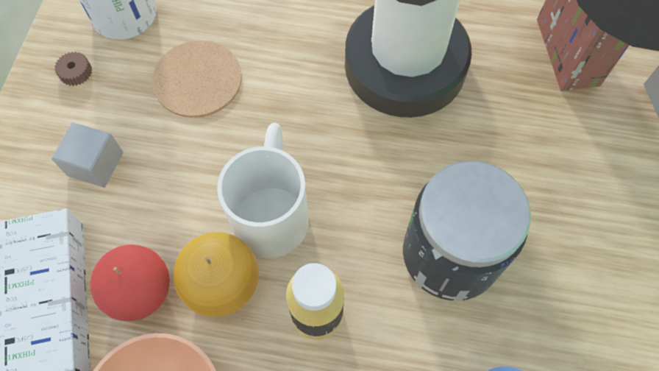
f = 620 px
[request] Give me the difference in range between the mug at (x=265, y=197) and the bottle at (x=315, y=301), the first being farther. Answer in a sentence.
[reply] The mug at (x=265, y=197) sits 12.6 cm further back.
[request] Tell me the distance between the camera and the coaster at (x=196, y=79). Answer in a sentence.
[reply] It's about 59.7 cm away.
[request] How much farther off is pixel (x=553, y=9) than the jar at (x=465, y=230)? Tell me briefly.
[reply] Approximately 15.9 cm.
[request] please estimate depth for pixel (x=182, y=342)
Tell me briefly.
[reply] 46.8 cm, roughly.
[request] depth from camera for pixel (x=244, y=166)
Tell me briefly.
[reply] About 49.9 cm.
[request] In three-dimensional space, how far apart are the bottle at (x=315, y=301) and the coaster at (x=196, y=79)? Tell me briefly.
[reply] Best guess: 27.9 cm.
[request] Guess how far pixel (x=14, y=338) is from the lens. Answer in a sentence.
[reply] It's about 46.5 cm away.
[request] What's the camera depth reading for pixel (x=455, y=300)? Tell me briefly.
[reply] Looks like 50.6 cm.
